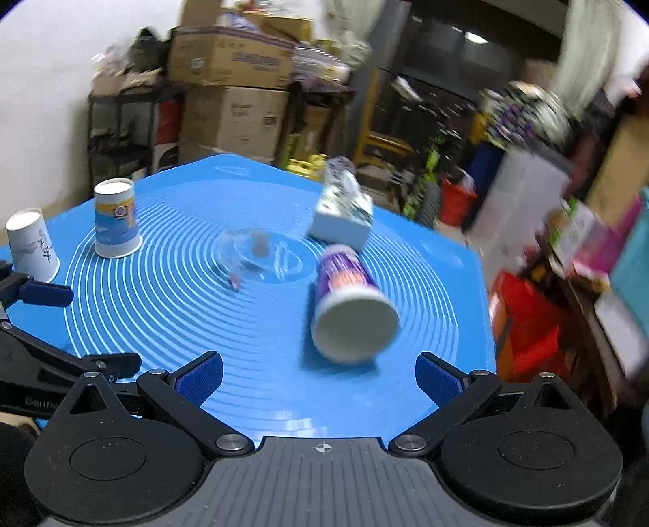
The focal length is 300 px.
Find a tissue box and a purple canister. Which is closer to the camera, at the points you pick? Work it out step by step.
Tissue box: pixel (334, 226), depth ≈ 44.1 cm
Purple canister: pixel (355, 322), depth ≈ 25.9 cm
Comparison: 25.9 < 44.1
Closer: purple canister
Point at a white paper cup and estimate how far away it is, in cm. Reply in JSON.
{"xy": [118, 236], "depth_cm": 29.7}
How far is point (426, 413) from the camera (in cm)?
25.7
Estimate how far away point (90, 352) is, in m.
0.207
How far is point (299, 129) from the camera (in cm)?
144.5
